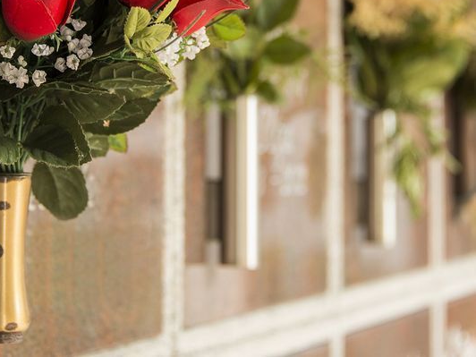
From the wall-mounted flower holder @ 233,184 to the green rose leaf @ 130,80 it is 0.42 meters.
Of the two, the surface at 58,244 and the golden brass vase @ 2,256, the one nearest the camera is the golden brass vase @ 2,256.
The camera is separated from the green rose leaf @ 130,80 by 1.03 meters.
